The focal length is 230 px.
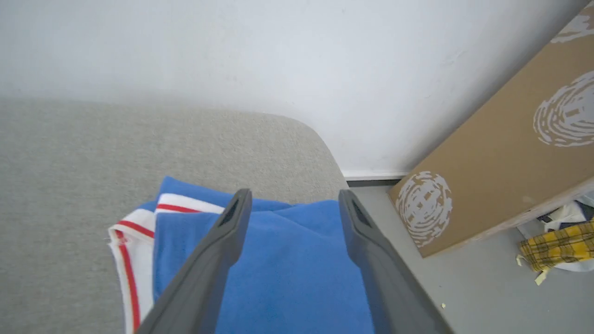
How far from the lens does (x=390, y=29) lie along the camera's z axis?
0.392 metres

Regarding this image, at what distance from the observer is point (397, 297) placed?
62mm

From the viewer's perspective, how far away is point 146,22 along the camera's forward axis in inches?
11.79

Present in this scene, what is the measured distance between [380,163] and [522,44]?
416mm

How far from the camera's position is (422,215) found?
0.727 m

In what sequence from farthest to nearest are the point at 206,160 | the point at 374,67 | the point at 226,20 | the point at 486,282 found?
the point at 486,282
the point at 374,67
the point at 226,20
the point at 206,160

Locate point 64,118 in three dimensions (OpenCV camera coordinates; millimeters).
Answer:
(-254, -71, 240)

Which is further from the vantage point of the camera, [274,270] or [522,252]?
[522,252]

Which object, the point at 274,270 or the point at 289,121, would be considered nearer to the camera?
the point at 274,270

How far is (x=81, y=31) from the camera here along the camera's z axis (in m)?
0.287

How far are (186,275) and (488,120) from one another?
70.1 centimetres

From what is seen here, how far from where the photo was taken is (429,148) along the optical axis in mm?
721

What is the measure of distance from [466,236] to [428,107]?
0.358 meters

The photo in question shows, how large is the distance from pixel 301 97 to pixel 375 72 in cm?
15.4

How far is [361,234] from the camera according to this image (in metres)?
0.084

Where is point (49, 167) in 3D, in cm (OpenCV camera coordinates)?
(-22.0, -1.5, 19.4)

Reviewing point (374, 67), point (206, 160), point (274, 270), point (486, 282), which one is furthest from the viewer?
point (486, 282)

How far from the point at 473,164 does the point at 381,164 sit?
0.236 metres

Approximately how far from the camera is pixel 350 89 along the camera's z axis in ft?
1.540

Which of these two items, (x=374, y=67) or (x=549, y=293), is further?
(x=549, y=293)

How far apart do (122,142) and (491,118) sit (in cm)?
71.5

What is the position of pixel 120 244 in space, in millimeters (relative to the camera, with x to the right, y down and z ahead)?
(-130, 45, 165)

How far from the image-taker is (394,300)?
61mm
